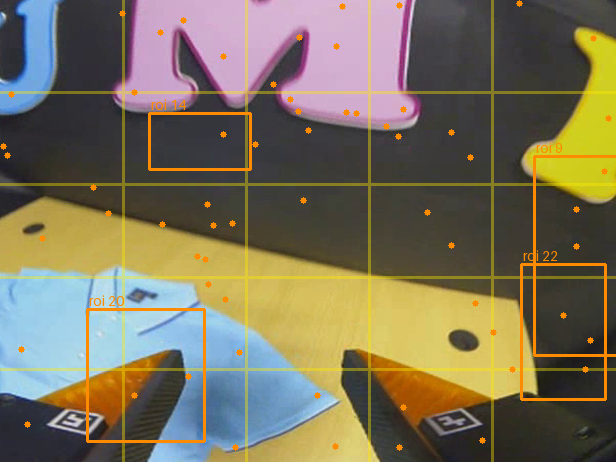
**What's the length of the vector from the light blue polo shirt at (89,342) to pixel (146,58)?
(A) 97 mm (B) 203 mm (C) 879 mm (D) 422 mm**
(D)

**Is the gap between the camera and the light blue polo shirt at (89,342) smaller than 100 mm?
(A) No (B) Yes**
(A)

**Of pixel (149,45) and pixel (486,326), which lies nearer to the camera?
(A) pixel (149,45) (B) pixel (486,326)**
(A)

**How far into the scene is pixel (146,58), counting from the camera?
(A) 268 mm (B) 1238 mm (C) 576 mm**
(A)

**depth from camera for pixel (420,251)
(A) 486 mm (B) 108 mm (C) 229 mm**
(A)

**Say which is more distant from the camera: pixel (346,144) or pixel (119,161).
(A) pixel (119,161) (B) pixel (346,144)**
(A)

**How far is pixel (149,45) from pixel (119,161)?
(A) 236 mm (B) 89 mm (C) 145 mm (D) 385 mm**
(A)

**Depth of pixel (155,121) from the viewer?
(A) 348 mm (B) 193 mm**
(A)

